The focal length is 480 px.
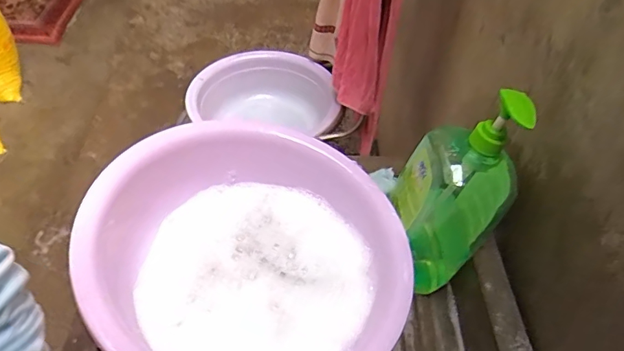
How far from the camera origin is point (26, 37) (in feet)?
7.846

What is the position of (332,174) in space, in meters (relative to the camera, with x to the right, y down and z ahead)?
(0.026, -0.001, 0.612)

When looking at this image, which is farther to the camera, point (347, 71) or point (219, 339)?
point (347, 71)

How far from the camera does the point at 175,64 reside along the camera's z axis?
2337 mm

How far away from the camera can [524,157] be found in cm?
54.4

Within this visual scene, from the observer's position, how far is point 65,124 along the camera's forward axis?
6.377 feet

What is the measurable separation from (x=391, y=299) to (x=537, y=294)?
0.164 metres

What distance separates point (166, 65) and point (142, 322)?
6.598ft

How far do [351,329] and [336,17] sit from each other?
30.54 inches

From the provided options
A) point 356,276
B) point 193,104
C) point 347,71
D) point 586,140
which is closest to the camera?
point 586,140

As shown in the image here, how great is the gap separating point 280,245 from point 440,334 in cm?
23.7

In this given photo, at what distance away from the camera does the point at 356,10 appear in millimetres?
869

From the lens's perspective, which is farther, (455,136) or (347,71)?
(347,71)

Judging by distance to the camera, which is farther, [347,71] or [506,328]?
[347,71]

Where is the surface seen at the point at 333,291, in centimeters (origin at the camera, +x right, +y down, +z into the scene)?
(2.5, 13.1, 54.0)

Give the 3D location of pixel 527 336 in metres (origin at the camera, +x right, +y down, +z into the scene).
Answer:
(0.239, 0.178, 0.527)

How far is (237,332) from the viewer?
51.6cm

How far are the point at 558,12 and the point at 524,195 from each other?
0.676 feet

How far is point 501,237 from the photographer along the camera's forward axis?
0.626 meters

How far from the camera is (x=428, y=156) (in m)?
0.538

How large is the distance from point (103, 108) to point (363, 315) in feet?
6.116

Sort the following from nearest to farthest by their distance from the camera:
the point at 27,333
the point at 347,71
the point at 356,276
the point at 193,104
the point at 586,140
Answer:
1. the point at 27,333
2. the point at 586,140
3. the point at 356,276
4. the point at 347,71
5. the point at 193,104

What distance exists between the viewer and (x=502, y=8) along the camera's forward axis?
63.5 cm
